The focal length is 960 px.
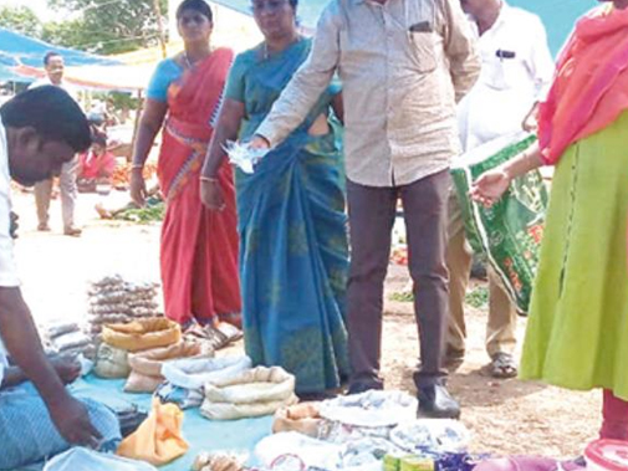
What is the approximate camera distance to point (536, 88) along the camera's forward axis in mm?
4657

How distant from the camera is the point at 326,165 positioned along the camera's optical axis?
4.15 m

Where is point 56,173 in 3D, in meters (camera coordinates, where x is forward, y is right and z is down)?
(2.76, -0.75, -0.18)

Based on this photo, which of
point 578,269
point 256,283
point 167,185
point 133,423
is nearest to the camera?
point 578,269

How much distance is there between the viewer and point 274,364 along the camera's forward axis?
416cm

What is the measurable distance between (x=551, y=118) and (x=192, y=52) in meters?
2.30

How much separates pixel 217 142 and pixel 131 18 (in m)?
39.7

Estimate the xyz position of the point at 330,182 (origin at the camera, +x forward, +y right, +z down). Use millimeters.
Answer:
(4168, 69, -232)

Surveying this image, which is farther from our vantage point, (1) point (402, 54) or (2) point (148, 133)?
(2) point (148, 133)

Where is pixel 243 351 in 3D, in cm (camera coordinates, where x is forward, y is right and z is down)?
(498, -37, 60)

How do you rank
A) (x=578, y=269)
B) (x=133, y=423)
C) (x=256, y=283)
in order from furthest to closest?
(x=256, y=283)
(x=133, y=423)
(x=578, y=269)

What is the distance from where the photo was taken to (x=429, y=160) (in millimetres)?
3670

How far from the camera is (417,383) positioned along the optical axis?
12.6 feet

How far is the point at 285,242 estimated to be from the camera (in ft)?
13.5

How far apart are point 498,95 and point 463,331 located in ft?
3.81

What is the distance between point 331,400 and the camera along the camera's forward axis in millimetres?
3463

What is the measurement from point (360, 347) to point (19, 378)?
1.31m

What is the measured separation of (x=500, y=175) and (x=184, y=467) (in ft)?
4.64

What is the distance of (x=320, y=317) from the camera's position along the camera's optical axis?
13.6 ft

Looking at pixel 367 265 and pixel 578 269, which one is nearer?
pixel 578 269

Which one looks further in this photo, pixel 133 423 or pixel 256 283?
pixel 256 283

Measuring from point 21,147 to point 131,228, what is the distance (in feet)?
27.9

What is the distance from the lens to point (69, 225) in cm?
1005
